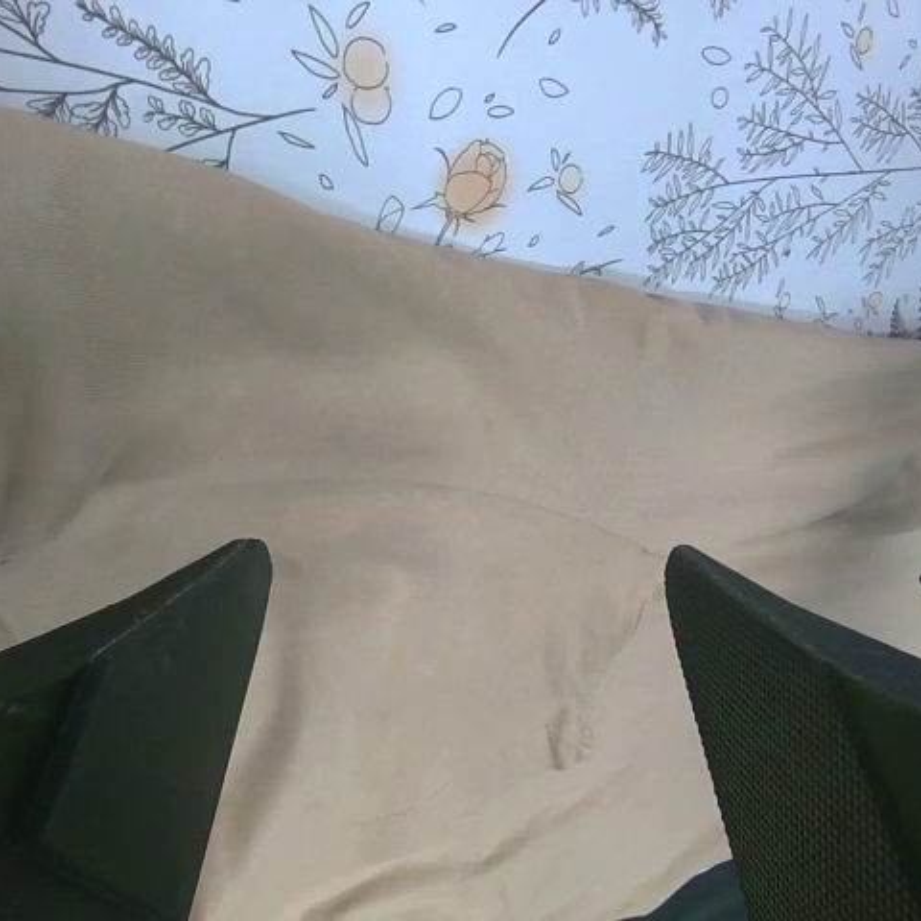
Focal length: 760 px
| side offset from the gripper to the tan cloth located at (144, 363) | 70 millimetres to the left |
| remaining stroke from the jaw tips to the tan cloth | 41 millimetres |
